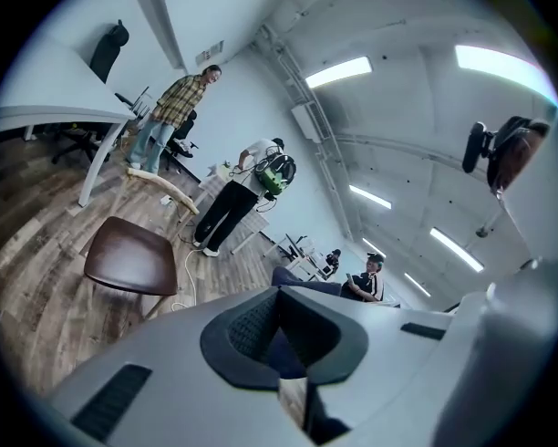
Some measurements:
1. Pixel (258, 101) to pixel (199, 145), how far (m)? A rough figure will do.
1.67 meters
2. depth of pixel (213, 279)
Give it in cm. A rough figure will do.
131 centimeters
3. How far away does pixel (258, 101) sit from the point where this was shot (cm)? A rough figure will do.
250 centimeters
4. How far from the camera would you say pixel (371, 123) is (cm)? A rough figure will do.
204 centimeters
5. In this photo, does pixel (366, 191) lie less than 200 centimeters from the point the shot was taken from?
No
